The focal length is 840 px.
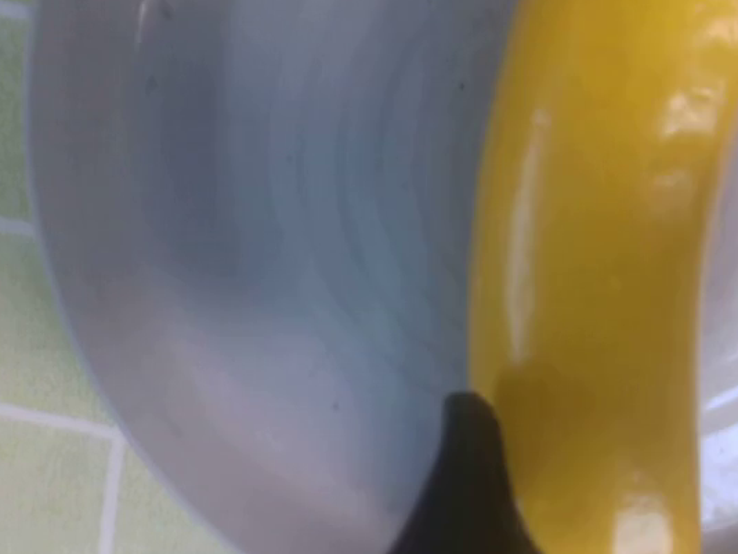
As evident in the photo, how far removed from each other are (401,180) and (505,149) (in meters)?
0.031

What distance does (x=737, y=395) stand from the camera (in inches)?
6.13

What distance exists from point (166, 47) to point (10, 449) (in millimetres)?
90

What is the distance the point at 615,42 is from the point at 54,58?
0.294 feet

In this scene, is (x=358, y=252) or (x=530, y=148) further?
(x=358, y=252)

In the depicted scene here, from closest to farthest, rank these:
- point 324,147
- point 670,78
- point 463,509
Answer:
point 463,509 → point 670,78 → point 324,147

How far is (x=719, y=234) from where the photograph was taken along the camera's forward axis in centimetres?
14.8

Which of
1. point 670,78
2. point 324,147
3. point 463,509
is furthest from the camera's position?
point 324,147

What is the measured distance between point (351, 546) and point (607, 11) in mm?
109

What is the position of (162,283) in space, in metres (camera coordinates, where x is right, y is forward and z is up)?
(-0.038, 0.156, -0.001)

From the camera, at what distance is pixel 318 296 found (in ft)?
0.520

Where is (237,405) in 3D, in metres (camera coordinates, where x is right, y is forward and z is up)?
(-0.026, 0.163, -0.025)

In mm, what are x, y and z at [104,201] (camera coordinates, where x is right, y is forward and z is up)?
(-47, 151, 14)

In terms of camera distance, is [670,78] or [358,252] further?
[358,252]

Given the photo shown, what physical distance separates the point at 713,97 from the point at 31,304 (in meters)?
0.128

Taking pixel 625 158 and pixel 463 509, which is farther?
pixel 625 158

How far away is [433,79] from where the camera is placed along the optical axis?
0.483 feet

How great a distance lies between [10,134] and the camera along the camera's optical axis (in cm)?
15.9

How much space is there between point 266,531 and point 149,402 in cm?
3.4

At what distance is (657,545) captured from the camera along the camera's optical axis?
0.129 m

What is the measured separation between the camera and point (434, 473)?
3.60 inches

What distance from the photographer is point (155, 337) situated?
158mm

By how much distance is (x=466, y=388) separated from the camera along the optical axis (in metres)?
0.160
